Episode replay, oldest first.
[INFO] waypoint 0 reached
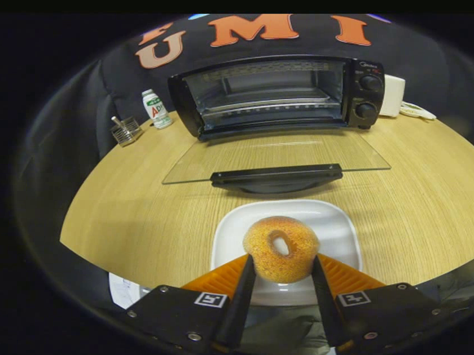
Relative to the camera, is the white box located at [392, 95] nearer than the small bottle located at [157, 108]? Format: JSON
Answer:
{"estimate": true}
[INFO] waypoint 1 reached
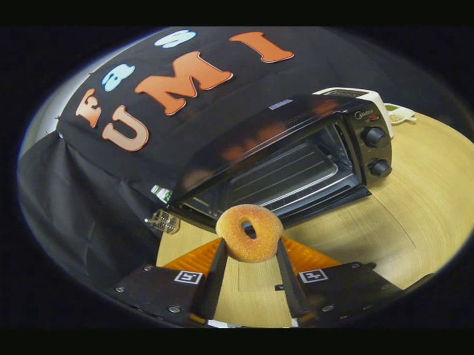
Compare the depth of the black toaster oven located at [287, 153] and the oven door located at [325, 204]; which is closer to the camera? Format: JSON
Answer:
{"estimate": "oven door"}
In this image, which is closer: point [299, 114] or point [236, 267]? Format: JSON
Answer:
{"estimate": "point [299, 114]"}
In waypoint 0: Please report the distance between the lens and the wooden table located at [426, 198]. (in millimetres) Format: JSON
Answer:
{"estimate_mm": 152}
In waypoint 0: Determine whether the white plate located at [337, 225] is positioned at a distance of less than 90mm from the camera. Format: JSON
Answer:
{"estimate": false}
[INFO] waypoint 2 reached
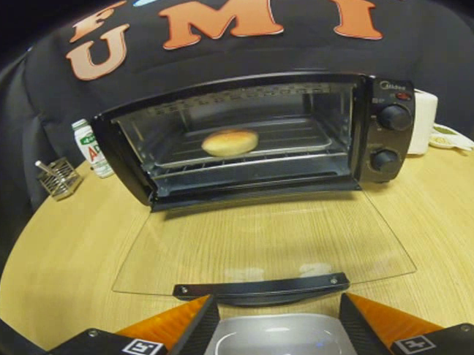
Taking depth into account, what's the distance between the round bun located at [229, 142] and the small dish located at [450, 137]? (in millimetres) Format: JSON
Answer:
{"estimate_mm": 528}
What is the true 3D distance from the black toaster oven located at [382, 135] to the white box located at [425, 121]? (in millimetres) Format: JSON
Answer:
{"estimate_mm": 186}
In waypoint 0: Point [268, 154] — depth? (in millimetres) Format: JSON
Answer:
{"estimate_mm": 311}
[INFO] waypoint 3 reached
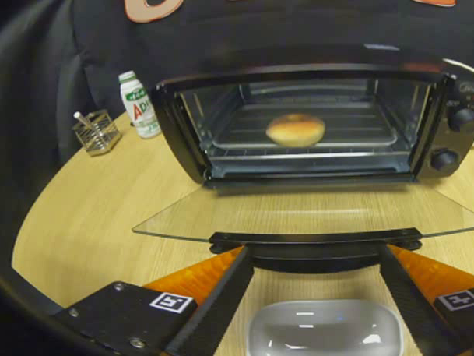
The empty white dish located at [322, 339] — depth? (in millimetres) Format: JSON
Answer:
{"estimate_mm": 181}
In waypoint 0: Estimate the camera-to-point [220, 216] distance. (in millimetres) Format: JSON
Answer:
{"estimate_mm": 231}
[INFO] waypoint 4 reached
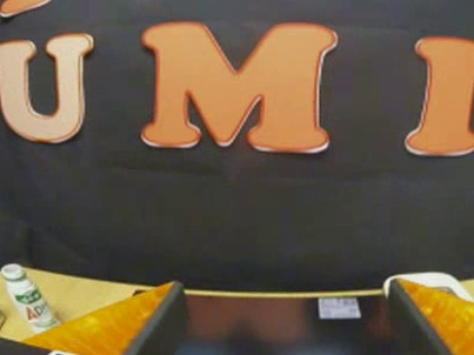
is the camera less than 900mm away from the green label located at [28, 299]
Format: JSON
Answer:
{"estimate": true}
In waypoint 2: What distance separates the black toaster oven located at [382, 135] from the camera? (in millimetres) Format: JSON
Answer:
{"estimate_mm": 235}
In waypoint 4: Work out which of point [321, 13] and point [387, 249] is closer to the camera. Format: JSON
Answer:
{"estimate": "point [321, 13]"}
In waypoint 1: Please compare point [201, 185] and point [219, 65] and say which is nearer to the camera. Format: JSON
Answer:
{"estimate": "point [201, 185]"}
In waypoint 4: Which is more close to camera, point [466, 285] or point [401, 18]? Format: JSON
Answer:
{"estimate": "point [401, 18]"}
